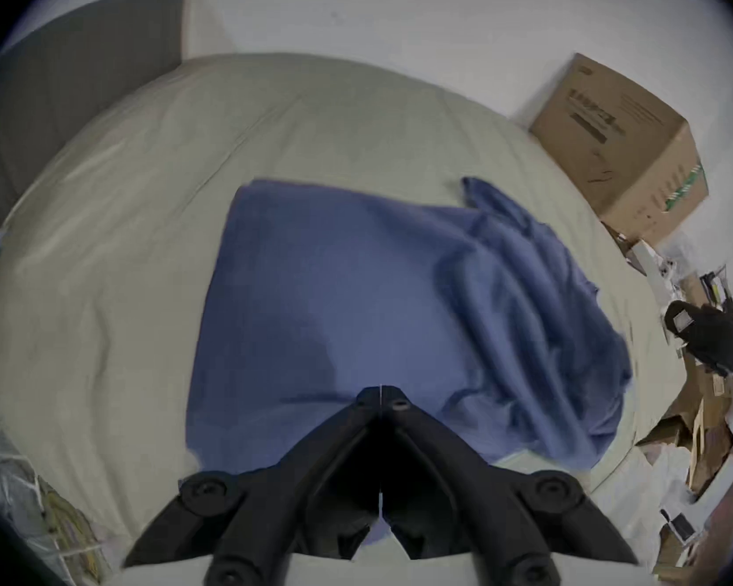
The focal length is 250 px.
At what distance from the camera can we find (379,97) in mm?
446

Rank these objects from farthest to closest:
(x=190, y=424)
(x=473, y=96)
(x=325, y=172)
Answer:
(x=473, y=96), (x=325, y=172), (x=190, y=424)

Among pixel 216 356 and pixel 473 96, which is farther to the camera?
pixel 473 96

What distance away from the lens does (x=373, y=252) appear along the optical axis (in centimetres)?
20.2

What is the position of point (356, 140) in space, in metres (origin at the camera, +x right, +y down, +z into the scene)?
(-0.016, -0.216, 0.313)

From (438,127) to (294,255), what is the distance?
441 millimetres

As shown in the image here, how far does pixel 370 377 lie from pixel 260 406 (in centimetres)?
7.5

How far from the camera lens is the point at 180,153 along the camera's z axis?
0.226 m

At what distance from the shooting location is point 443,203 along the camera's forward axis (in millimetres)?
286

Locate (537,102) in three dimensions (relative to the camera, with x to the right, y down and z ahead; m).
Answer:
(0.748, -0.846, 0.718)

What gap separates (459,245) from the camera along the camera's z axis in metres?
0.214

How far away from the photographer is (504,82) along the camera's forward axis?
2.215 ft

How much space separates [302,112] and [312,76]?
251 mm

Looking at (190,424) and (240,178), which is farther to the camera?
(240,178)

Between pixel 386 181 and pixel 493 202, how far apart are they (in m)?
0.150

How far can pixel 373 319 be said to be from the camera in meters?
0.181

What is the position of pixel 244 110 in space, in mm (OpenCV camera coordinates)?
(-201, -290, 301)

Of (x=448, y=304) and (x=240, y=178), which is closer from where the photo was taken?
(x=448, y=304)

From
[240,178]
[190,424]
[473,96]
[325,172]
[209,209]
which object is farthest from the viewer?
[473,96]

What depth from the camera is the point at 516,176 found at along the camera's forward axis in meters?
0.420

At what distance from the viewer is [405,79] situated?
2.030ft

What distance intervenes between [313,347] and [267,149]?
0.245m

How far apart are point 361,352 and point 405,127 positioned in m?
0.405
